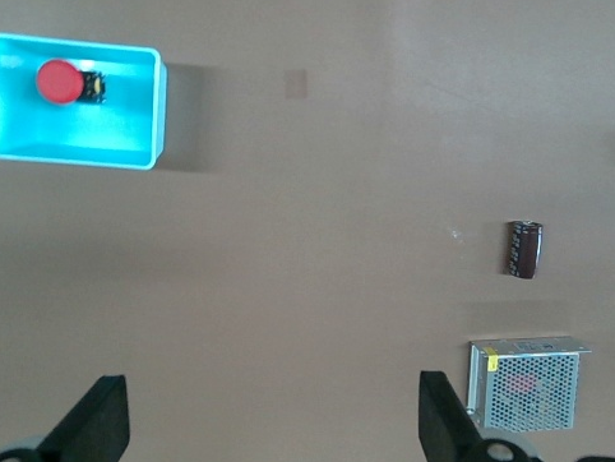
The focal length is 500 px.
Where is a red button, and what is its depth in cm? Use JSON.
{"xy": [58, 77], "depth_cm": 42.5}
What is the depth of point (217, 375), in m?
0.57
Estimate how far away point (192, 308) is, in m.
0.55
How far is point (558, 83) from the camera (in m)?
0.55
